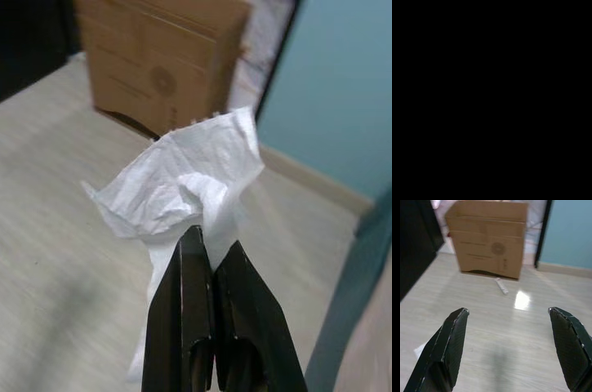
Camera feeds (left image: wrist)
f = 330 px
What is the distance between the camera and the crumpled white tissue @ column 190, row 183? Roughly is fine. ~4 inches
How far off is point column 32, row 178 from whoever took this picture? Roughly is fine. ~37 inches
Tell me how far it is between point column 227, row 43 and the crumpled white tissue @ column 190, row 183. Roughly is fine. ~31 inches
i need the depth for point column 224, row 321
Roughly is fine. ~3 inches
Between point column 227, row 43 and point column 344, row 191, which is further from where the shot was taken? point column 344, row 191
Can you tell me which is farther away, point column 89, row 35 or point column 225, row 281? point column 89, row 35
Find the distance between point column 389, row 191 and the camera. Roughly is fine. ~35 inches
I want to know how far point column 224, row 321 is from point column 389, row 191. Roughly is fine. ~38 inches
